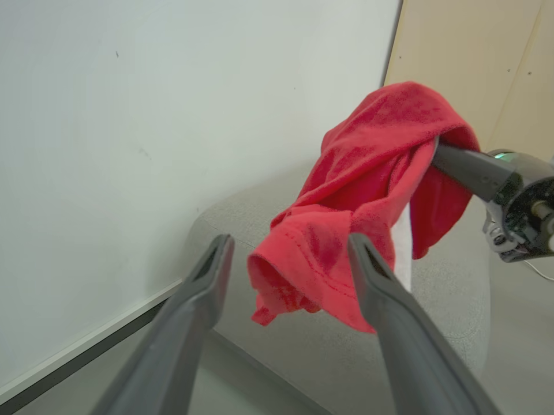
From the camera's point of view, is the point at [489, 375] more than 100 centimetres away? no
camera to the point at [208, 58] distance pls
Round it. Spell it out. sixty-two centimetres
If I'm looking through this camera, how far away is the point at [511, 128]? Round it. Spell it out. one hundred thirteen centimetres
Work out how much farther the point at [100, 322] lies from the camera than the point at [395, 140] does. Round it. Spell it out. forty-two centimetres
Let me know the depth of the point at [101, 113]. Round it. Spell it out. forty-eight centimetres
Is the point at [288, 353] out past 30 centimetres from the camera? yes
